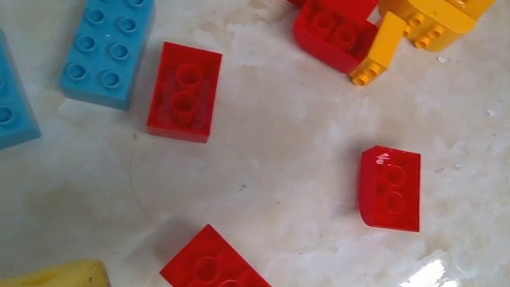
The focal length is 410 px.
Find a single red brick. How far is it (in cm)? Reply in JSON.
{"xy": [390, 186], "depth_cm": 24.0}
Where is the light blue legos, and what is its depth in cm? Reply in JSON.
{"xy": [107, 43], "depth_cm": 21.2}
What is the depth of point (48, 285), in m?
0.076
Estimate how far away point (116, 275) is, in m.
0.203
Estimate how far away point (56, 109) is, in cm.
21.3
